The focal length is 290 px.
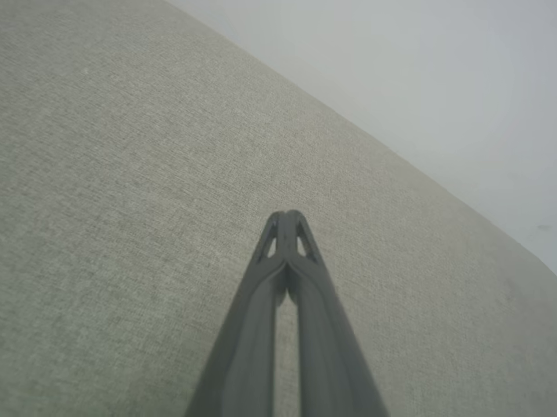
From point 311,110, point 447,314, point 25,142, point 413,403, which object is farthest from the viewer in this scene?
point 311,110

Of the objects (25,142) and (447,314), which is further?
(447,314)

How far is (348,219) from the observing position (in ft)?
0.863

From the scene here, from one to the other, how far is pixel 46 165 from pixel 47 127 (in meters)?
0.030

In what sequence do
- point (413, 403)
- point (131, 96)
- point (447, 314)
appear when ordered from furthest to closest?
point (447, 314) > point (131, 96) > point (413, 403)

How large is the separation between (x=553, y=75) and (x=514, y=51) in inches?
3.71

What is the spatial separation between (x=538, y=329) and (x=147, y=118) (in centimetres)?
48.7

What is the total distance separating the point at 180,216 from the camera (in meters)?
0.181

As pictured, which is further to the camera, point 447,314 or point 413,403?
point 447,314

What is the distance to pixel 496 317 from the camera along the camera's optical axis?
29.3 cm

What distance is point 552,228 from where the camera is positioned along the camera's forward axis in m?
0.689

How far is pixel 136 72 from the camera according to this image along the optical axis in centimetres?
24.0

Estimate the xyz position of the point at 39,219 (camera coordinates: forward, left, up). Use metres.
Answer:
(0.145, 0.118, -0.006)

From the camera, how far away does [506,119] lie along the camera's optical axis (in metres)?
0.547

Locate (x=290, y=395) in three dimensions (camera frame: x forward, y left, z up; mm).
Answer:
(156, -7, -102)

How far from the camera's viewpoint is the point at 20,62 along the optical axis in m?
0.191

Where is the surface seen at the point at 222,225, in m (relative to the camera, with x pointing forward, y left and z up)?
(0.193, 0.037, -0.011)

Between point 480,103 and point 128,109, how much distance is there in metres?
0.629

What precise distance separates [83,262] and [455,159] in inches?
28.08

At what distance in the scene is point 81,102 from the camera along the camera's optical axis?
0.195 meters

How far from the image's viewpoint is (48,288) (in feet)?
0.435

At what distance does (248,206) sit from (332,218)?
0.269ft

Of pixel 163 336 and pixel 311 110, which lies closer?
pixel 163 336
